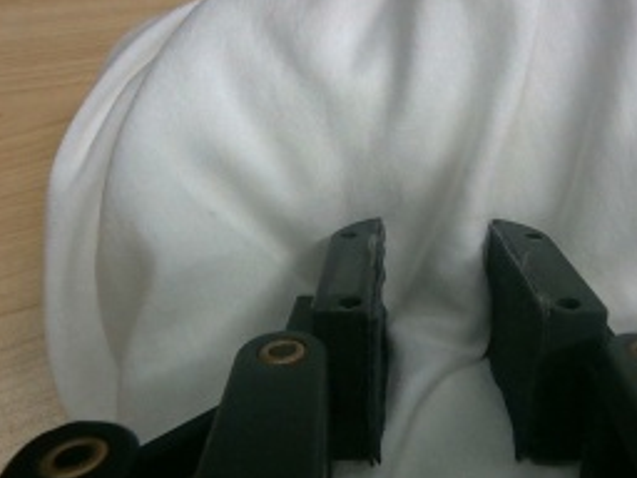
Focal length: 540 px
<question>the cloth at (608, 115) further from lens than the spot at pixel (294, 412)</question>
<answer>yes</answer>
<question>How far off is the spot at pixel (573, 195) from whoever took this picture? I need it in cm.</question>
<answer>Its depth is about 10.1cm.</answer>
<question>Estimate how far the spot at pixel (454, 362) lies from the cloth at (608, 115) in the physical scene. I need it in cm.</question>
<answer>About 5.6cm, straight-line.</answer>
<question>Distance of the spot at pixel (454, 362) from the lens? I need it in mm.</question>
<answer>91mm.</answer>
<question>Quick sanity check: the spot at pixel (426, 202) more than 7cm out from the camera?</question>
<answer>yes</answer>
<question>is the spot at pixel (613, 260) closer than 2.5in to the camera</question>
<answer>no</answer>
